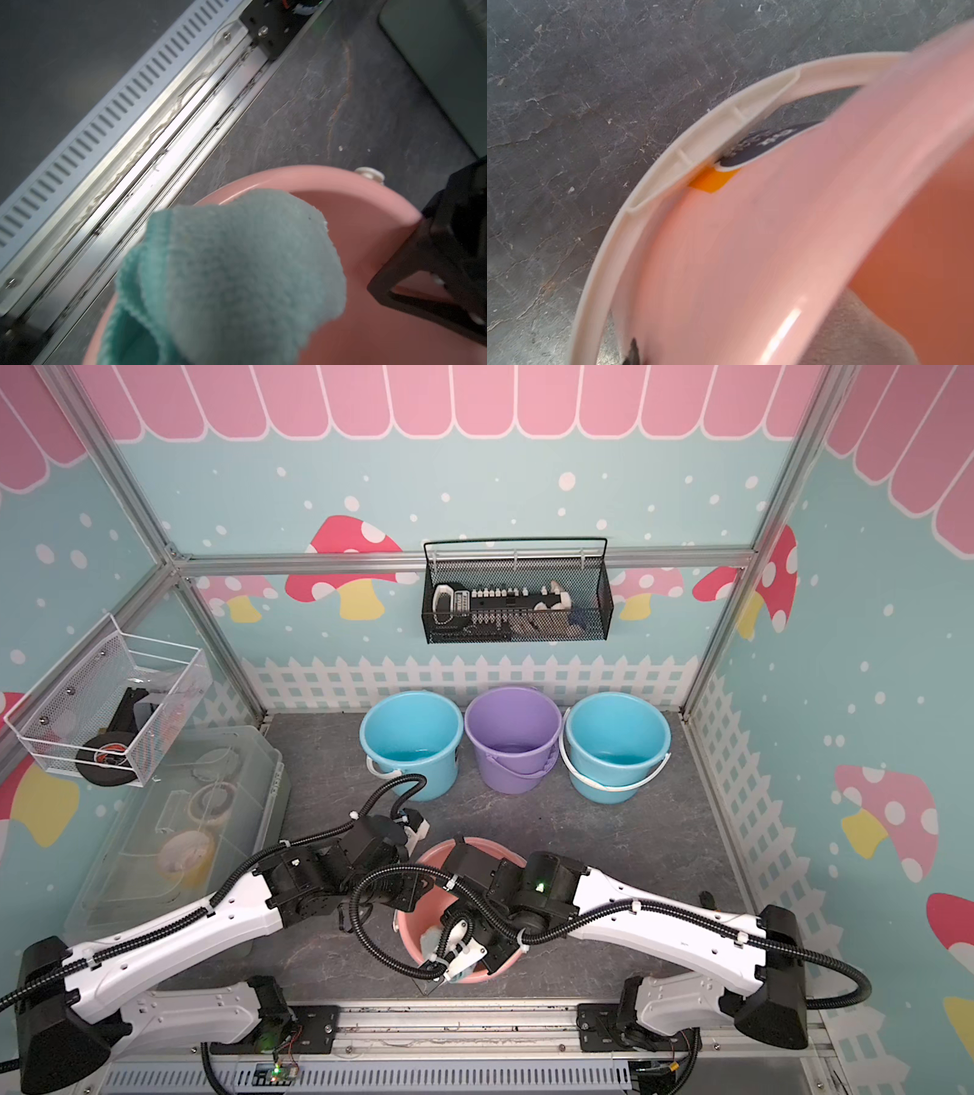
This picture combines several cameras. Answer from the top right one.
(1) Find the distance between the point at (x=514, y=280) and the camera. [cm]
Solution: 18.4 cm
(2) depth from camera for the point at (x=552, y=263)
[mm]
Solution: 198 mm
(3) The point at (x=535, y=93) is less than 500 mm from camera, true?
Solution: yep
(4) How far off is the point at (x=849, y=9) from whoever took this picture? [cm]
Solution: 39.3 cm
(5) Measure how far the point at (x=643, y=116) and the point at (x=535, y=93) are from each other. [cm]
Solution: 8.2 cm
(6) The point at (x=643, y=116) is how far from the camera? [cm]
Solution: 24.8 cm
